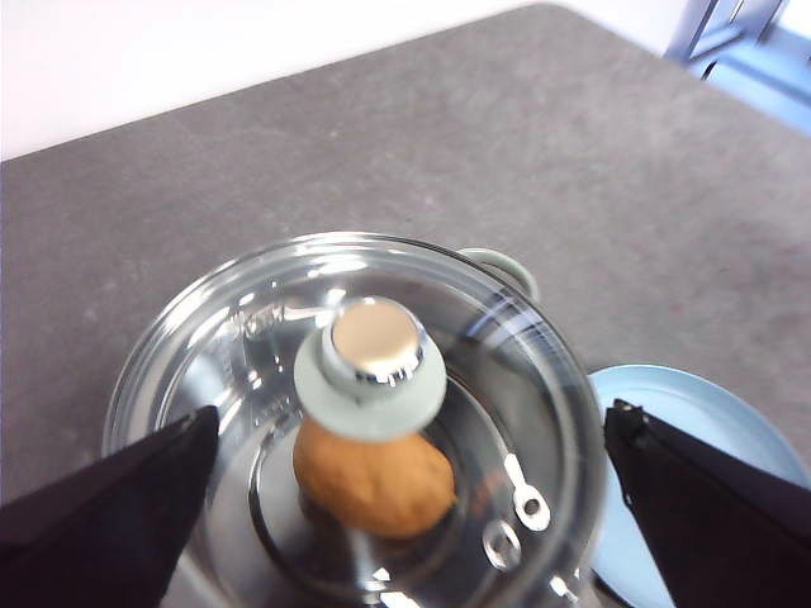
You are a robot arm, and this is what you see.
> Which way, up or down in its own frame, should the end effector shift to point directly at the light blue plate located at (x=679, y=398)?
down
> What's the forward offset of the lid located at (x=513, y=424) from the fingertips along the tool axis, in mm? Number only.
183
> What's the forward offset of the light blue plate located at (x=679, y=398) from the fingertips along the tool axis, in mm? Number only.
303
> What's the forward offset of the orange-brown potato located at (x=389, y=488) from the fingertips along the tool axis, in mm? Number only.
136
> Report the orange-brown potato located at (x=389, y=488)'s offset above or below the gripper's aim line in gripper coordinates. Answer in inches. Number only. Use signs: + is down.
5.0
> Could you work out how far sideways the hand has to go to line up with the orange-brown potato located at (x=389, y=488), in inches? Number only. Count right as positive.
-0.5
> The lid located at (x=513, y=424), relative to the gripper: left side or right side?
right
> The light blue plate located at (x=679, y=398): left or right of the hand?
right
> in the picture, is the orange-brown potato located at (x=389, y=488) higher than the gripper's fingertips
no
